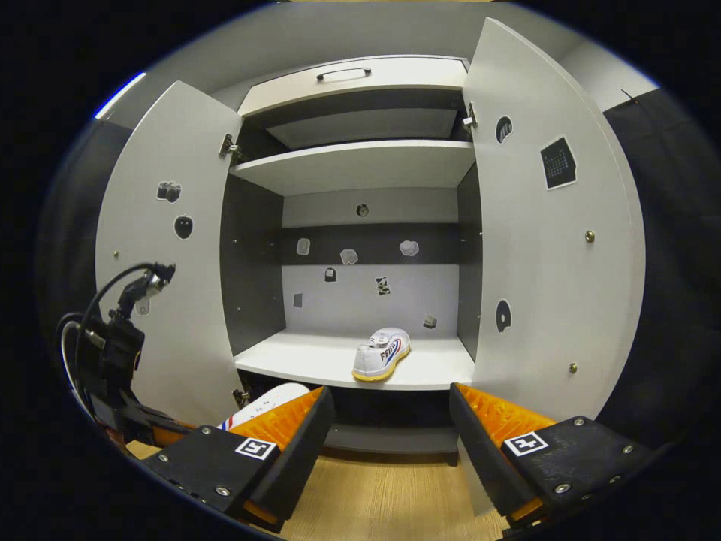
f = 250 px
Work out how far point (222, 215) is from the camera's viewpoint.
around 42.9 centimetres
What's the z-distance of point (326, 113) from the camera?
around 45.2 centimetres
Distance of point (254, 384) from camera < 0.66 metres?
yes
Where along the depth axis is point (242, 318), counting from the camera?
around 50.1 centimetres
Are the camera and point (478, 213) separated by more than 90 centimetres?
no
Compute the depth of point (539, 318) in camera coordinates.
around 16.4 centimetres
